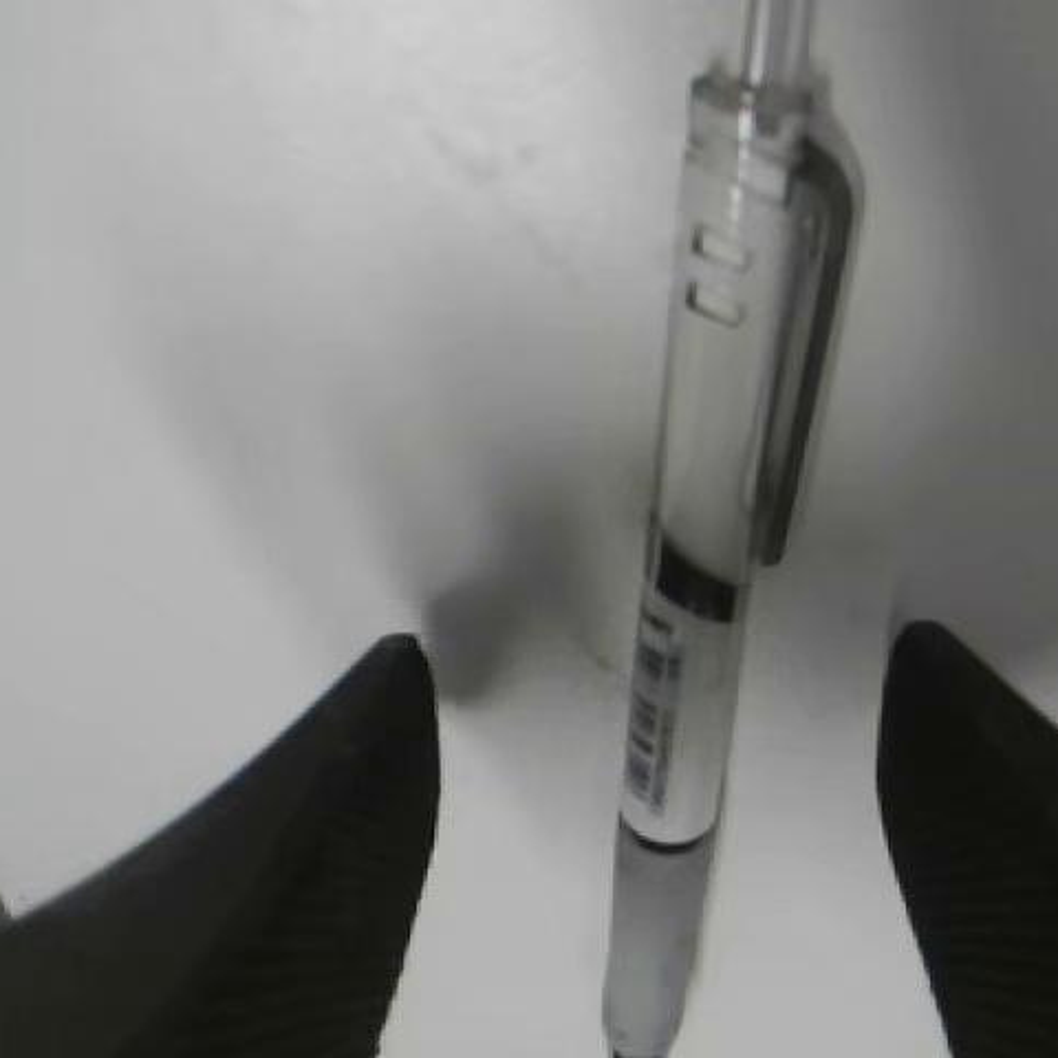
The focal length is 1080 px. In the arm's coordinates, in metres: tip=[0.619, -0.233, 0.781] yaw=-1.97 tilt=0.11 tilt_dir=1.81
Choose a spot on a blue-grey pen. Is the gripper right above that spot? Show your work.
Blue-grey pen: at (768, 199)
Spot straight below the gripper: (662, 715)
Error right in the image ≈ 0.010 m
Error up in the image ≈ 0.057 m
Image right, in the arm's axes = (cos(yaw), sin(yaw)) = (cos(-1.97), sin(-1.97)) = (-0.389, -0.921)
Image up, in the arm's axes = (-sin(yaw), cos(yaw)) = (0.921, -0.389)
Move = error right × image right + error up × image up = 0.010 × (-0.389, -0.921) + 0.057 × (0.921, -0.389) = (0.049, -0.031) m
Target = tip + move = (0.619, -0.233) + (0.049, -0.031) = (0.668, -0.264) m
Length of the move = √(0.049² + (-0.031)²) = 0.058 m
Lined up (within 0.02 m)? 0.058 ≥ 0.02, so no
